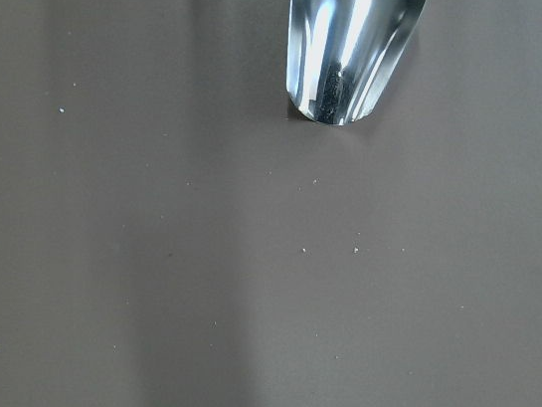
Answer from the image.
pixel (x=54, y=18) observed depth (mm): 378
lens-to-pixel (x=297, y=182) distance (mm): 365
depth at pixel (x=12, y=185) (mm): 375
